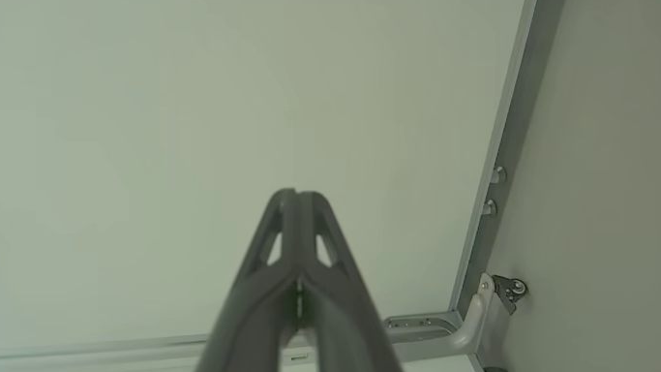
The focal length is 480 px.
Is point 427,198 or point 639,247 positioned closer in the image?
point 639,247

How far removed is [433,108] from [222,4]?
15.59 inches

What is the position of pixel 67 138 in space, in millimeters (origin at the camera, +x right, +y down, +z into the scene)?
(-443, -80, 756)

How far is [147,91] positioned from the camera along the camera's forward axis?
734 millimetres

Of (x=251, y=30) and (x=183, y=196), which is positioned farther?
(x=183, y=196)

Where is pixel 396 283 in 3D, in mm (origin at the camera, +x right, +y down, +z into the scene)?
(145, 216, 1090)

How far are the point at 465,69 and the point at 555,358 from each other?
543 mm

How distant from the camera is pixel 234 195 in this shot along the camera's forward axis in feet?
2.894

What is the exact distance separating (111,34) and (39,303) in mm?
637

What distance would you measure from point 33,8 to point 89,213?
381mm

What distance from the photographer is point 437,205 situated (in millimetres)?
973

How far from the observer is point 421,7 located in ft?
2.397

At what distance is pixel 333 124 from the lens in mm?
827

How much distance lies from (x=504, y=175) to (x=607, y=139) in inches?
11.78

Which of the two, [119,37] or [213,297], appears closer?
[119,37]

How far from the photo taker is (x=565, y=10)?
2.535 feet

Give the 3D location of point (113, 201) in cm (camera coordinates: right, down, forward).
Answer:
(-40.1, 2.9, 84.6)

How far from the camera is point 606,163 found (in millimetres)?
727

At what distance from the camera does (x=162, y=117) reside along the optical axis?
76.5cm

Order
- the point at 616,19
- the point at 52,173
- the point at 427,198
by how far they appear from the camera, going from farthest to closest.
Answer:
the point at 427,198
the point at 52,173
the point at 616,19

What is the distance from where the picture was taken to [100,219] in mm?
865

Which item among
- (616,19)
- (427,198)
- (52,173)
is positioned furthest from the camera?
(427,198)

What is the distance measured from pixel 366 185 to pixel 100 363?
71.6 centimetres
